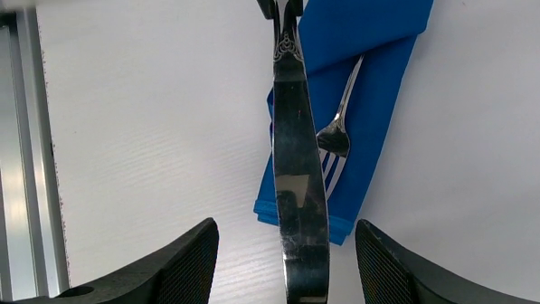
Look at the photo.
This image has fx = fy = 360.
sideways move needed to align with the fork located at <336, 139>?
Right 3.4 centimeters.
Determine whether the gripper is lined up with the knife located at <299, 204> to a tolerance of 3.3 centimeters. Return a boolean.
True
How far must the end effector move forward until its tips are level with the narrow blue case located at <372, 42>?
Roughly 16.0 centimeters.
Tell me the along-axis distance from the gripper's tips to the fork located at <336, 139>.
Roughly 10.2 centimeters.
